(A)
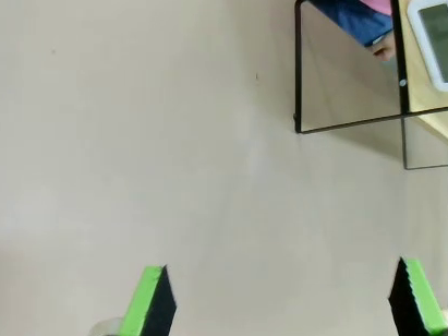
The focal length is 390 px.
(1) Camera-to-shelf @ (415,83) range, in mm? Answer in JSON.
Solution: {"result_mm": 399}
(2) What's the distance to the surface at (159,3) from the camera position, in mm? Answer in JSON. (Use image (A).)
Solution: {"result_mm": 360}
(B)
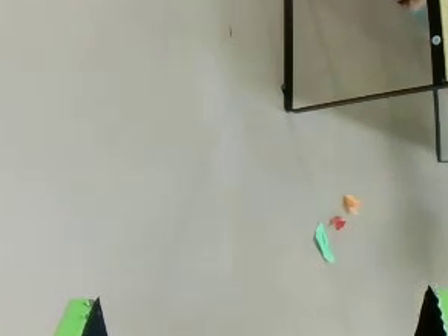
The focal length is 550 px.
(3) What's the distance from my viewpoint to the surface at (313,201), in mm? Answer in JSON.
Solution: {"result_mm": 524}
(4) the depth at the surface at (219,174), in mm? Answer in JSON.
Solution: {"result_mm": 425}
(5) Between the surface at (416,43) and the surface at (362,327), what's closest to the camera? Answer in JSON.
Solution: {"result": "surface at (362,327)"}
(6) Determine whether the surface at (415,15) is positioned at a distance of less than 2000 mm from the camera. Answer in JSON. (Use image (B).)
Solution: {"result": true}
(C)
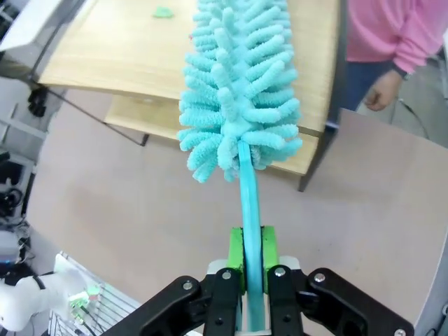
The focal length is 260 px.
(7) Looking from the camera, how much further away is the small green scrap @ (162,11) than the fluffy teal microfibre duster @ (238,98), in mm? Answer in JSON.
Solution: {"result_mm": 102}
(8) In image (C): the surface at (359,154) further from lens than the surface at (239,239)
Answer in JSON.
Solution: {"result": true}
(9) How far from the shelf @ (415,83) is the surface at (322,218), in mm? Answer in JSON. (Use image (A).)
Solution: {"result_mm": 221}
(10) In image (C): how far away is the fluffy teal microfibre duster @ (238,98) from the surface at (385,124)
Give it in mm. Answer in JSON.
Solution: {"result_mm": 490}
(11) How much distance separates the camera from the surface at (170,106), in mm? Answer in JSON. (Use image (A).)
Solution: {"result_mm": 358}
